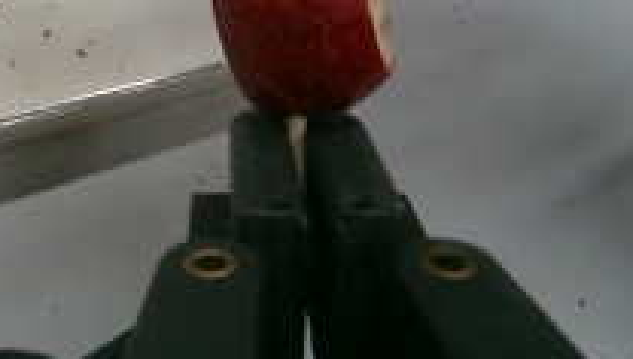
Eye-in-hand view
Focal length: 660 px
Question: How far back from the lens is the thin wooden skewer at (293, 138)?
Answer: ~9.5 cm

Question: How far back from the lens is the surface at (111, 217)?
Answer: ~12.9 cm

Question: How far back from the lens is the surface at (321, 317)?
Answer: ~8.2 cm

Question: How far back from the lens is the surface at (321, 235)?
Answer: ~8.1 cm

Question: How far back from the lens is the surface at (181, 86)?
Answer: ~13.6 cm

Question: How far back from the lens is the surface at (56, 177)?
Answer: ~12.9 cm

